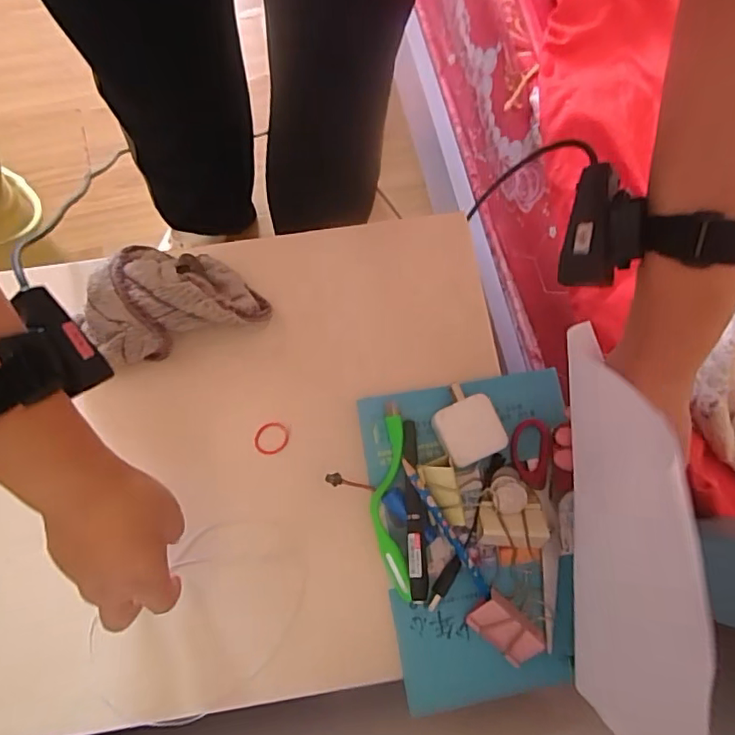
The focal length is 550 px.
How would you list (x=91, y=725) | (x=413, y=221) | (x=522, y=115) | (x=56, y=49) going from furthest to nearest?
(x=56, y=49), (x=522, y=115), (x=413, y=221), (x=91, y=725)

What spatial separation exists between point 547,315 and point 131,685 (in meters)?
0.537

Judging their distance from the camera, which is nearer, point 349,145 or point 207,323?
point 207,323

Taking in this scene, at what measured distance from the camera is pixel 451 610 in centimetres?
41.2

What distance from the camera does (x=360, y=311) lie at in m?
0.504

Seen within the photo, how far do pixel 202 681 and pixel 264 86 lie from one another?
71.9 cm

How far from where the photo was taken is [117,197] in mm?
1032

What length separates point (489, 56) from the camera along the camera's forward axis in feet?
2.169

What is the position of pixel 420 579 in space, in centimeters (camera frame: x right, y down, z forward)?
(3.9, 15.5, 39.2)

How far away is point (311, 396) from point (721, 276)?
313 mm

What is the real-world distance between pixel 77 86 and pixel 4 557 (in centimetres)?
132.5

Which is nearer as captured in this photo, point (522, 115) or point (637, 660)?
point (637, 660)

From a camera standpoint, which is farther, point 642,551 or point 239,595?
point 239,595

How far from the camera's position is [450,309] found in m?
0.496

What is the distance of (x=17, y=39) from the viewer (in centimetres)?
126.7

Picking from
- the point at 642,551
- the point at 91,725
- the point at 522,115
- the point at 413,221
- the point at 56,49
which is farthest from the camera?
the point at 56,49

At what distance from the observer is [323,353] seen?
0.495m

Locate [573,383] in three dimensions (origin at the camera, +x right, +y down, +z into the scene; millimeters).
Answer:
(146, 12, 388)

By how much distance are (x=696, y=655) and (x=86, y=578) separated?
0.353m

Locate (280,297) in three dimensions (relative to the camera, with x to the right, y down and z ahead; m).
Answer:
(-0.079, -0.063, 0.500)

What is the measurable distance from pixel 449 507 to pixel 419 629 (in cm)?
9.5

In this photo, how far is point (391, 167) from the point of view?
921 mm

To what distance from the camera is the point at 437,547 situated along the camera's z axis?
42.4cm
